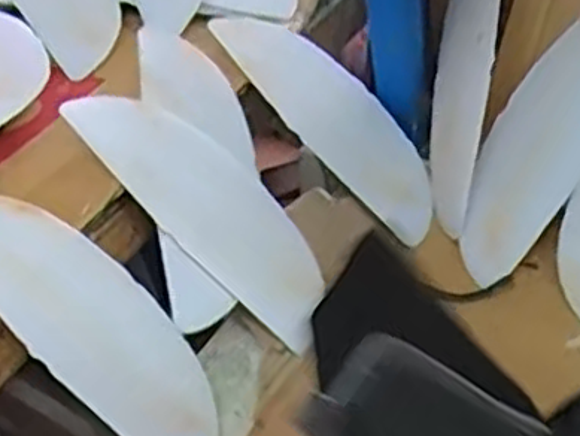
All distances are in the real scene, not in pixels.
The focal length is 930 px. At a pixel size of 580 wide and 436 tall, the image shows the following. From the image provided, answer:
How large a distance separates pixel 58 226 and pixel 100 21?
19.8 cm

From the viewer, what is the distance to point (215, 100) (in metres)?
0.577

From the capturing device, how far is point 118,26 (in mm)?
655

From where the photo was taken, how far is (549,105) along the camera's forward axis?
0.549m

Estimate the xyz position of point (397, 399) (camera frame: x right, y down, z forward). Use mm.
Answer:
(28, 47, 239)

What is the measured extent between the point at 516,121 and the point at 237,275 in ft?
0.623

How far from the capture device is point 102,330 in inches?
19.92

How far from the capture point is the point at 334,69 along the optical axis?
0.632 meters

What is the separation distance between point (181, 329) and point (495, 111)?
0.233 m

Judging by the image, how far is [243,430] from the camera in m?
0.512

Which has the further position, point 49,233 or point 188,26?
point 188,26

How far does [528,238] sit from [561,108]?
8.1 centimetres

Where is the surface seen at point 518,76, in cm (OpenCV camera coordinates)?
(14.2, -8.8, 57.4)

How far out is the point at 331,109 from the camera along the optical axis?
613mm

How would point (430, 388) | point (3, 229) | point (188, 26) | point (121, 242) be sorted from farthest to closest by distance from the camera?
point (188, 26) → point (121, 242) → point (3, 229) → point (430, 388)

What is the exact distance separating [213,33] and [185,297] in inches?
7.53

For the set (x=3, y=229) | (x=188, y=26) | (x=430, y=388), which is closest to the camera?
(x=430, y=388)

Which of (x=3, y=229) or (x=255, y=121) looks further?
(x=255, y=121)

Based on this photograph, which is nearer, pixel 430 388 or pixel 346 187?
pixel 430 388

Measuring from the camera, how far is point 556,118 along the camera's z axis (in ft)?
1.788

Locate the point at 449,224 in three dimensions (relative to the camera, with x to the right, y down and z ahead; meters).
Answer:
(0.097, 0.004, 0.563)

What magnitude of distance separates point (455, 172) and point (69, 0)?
302 millimetres

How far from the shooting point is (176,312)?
51.5 centimetres
